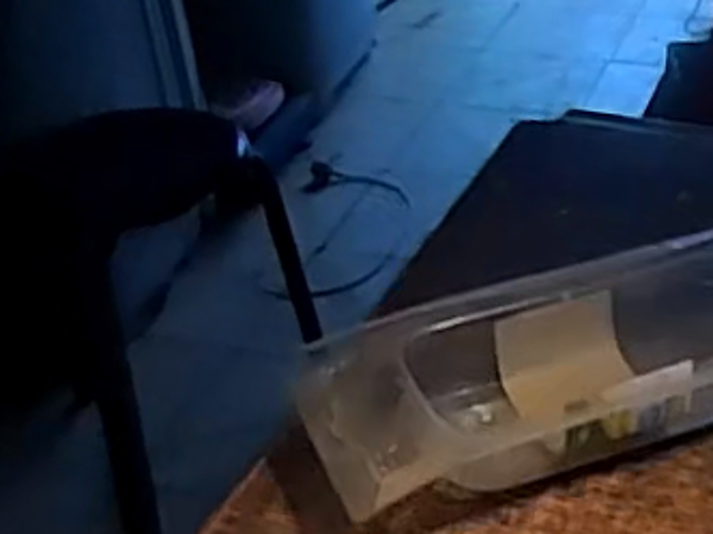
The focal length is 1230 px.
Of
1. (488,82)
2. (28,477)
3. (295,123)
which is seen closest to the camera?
(28,477)

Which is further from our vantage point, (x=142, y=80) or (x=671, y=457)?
(x=142, y=80)

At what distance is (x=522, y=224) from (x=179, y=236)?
1.599 metres

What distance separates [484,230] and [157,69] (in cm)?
155.1

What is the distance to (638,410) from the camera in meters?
0.418

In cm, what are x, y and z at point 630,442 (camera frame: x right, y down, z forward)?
(9.7, 6.3, 42.9)

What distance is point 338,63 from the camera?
8.851ft

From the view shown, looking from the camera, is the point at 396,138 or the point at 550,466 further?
the point at 396,138

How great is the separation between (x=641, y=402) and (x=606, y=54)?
8.308 feet

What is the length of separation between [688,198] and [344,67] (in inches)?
86.89

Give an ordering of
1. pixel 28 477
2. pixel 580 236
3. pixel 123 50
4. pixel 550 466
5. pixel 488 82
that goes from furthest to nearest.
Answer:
pixel 488 82
pixel 123 50
pixel 28 477
pixel 580 236
pixel 550 466

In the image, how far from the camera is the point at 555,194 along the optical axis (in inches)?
23.34

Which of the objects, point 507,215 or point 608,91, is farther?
point 608,91

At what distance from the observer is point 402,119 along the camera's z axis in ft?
8.675

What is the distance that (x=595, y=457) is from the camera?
42.8cm

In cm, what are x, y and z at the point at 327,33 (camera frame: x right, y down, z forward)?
(-5.7, -49.4, 264.5)

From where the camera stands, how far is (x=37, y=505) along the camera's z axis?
1.694 meters

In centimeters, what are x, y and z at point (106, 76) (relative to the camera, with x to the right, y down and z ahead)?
(-36.9, -28.8, 194.3)

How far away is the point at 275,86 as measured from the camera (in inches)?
95.24

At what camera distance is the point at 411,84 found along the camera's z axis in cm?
281.6

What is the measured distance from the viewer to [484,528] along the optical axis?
0.414 meters

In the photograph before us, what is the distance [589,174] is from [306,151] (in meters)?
1.882

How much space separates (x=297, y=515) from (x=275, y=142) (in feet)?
6.591
